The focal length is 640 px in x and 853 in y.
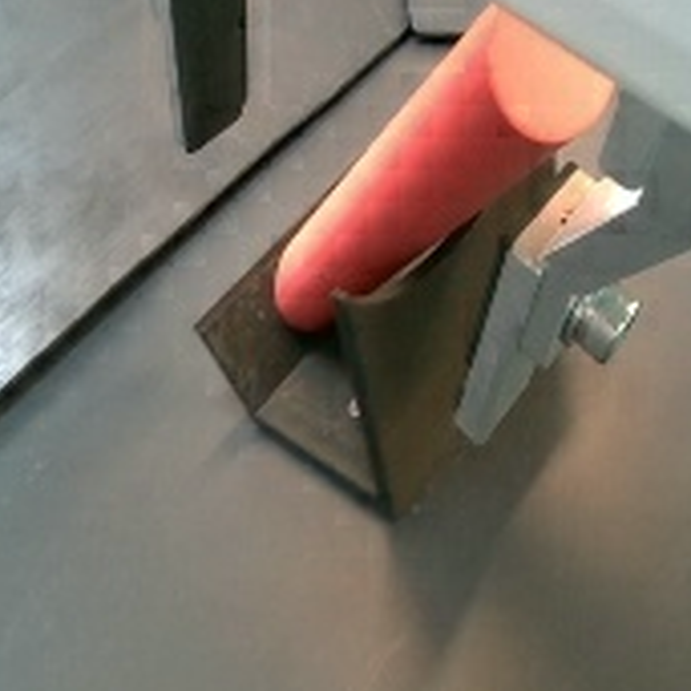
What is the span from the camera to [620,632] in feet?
0.613

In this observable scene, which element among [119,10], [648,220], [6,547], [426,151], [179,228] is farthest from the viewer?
[119,10]

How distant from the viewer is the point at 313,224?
0.844 feet

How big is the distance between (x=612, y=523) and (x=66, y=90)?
36.4cm

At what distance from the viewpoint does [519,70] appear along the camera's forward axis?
0.163 meters

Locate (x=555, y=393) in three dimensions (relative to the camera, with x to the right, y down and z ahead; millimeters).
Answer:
(80, 14, 249)

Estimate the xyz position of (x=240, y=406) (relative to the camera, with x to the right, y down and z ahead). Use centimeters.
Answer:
(-4.9, 2.1, 29.2)

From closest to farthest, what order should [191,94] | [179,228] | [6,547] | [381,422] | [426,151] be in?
[191,94]
[426,151]
[381,422]
[6,547]
[179,228]

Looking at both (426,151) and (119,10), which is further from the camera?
(119,10)

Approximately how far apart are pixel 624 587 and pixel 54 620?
205mm

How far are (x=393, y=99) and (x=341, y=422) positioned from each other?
0.828ft

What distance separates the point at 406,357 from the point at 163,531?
117mm

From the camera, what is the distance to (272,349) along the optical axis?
0.284 meters

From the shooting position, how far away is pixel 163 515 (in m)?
0.260

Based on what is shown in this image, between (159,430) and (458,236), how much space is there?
158 millimetres

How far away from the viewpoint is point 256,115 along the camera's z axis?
0.441 meters

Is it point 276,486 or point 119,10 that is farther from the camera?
point 119,10

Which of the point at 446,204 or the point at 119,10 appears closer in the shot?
the point at 446,204

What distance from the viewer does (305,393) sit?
0.274m

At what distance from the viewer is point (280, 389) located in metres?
0.280

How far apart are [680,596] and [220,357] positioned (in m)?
0.180

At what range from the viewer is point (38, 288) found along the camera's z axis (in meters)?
0.357

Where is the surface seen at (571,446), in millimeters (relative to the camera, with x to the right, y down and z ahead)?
(80, 27, 232)
